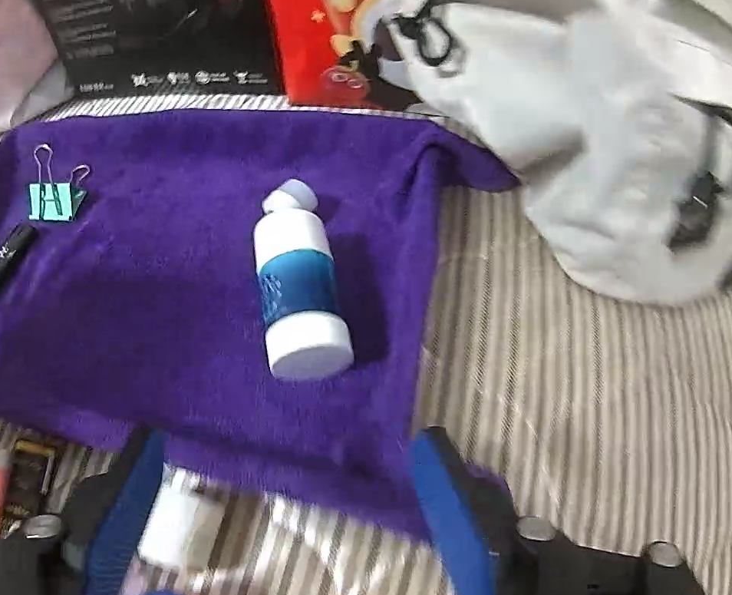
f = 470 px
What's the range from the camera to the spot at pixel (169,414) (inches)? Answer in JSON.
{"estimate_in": 7.9}
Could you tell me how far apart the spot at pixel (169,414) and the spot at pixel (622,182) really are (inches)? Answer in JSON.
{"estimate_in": 9.0}
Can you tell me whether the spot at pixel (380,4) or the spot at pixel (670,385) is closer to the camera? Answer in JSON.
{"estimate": "spot at pixel (670,385)"}
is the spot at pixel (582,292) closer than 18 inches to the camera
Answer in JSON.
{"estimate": true}
